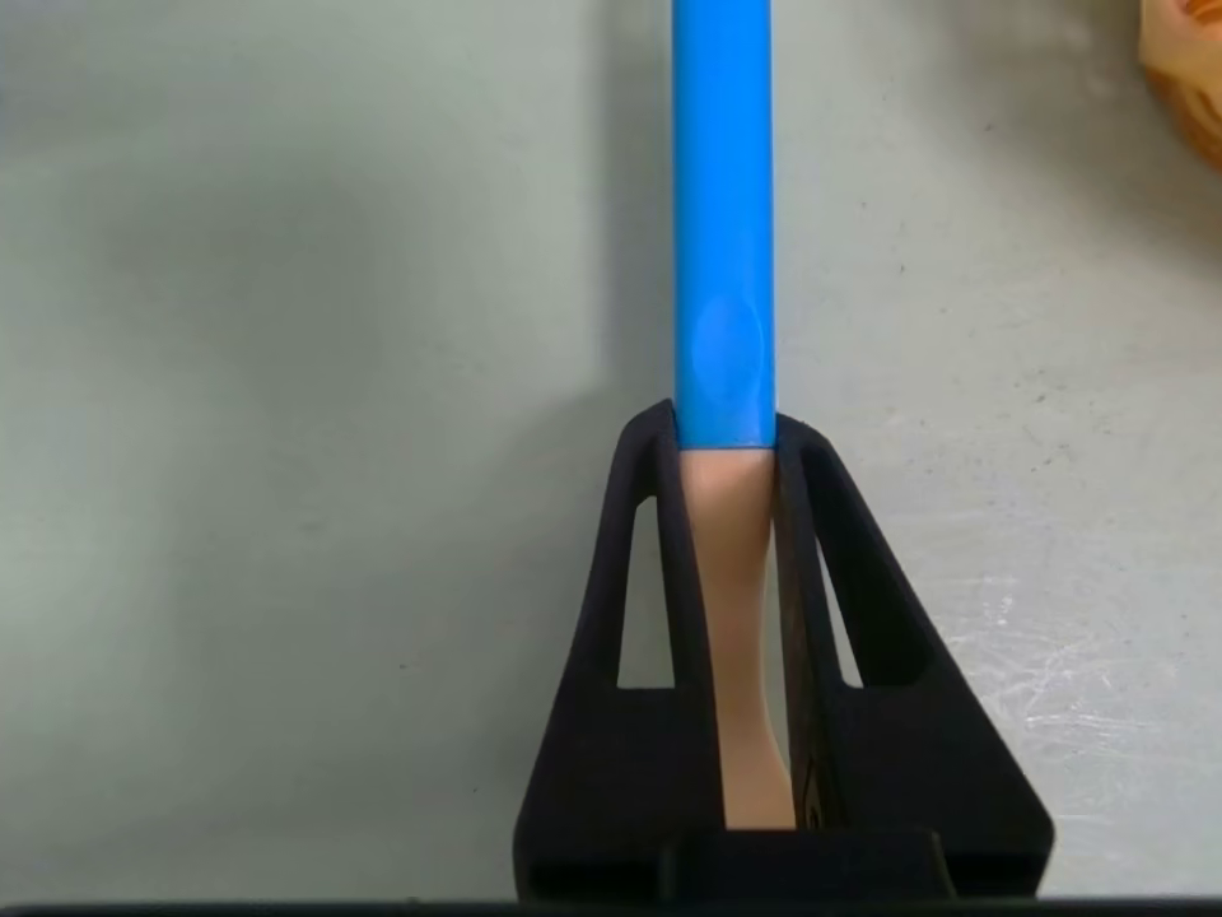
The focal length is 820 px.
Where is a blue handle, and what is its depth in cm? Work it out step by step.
Location: (716, 186)
Edge pixels: (675, 224), (772, 223)
Size in the image = sqrt((772 - 675)^2 + (224 - 223)^2) = 97 px
Real size ≈ 1.3 cm
Depth = focal length * real size / size in the image = 820 * 1.3 / 97 = 11.0 cm
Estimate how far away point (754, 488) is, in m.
0.114
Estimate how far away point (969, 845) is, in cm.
6.4
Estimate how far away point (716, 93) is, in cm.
11.3
